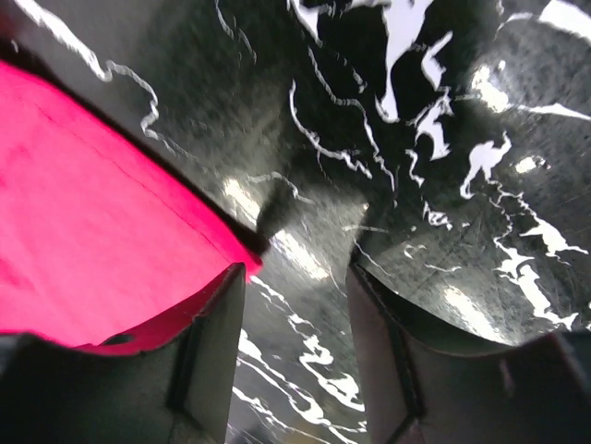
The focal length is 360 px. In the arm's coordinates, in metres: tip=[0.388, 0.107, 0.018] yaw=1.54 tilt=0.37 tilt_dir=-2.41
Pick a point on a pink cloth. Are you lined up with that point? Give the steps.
Pink cloth: at (107, 242)
Going straight down, the gripper lands at: (301, 257)
Offset right in the picture: about -0.099 m
Offset up in the picture: about -0.008 m (measured in the arm's xy plane; from this camera angle, the point appears above the landing spot)
Picture right, in the arm's axes = (cos(yaw), sin(yaw)) = (cos(1.54), sin(1.54)) = (0.031, 1.000)
Picture up, in the arm's axes = (-sin(yaw), cos(yaw)) = (-1.000, 0.031)
Move = offset right * picture right + offset up * picture up = -0.099 * (0.031, 1.000) + (-0.008) * (-1.000, 0.031) = (0.005, -0.099) m
Goal = tip + move = (0.388, 0.107) + (0.005, -0.099) = (0.393, 0.008) m
Distance to move = sqrt(0.005^2 + (-0.099)^2) = 0.099 m
Lined up (within 0.02 m)? 0.099 >= 0.02, so no
